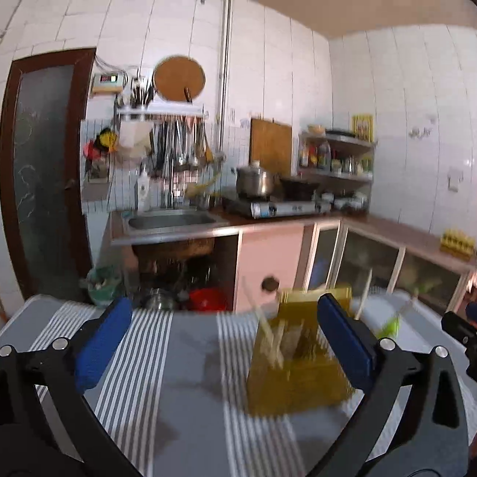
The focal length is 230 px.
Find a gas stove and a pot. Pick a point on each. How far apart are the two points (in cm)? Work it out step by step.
Gas stove: pixel (234, 204), depth ≈ 139.0 cm
Pot: pixel (254, 181), depth ≈ 132.7 cm
Difference in the image plane ≈ 18.0 cm
Depth difference = 139.0 - 132.7 = 6.3 cm
Distance = √(difference in the image plane² + depth difference²) = √(18.0² + 6.3²) = 19.1 cm
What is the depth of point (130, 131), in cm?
110.6
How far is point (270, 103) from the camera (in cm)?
164.7
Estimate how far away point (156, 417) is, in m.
0.220
